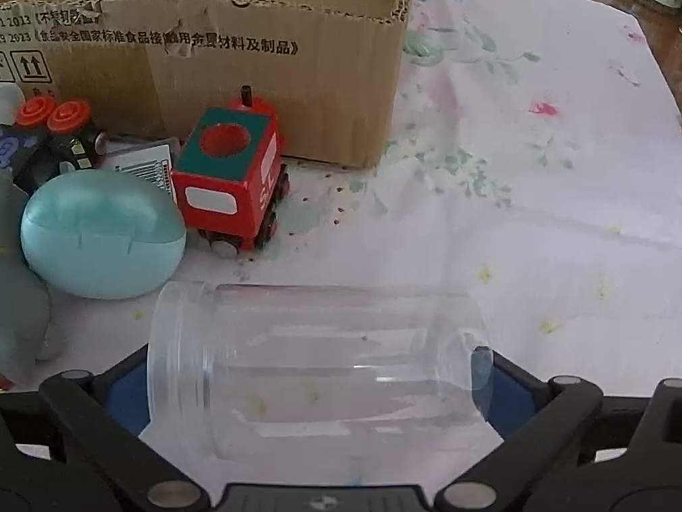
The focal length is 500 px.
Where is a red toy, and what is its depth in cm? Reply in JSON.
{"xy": [229, 176], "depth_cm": 15.4}
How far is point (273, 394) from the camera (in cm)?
11.7
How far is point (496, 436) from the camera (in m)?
0.149
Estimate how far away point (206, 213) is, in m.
0.167
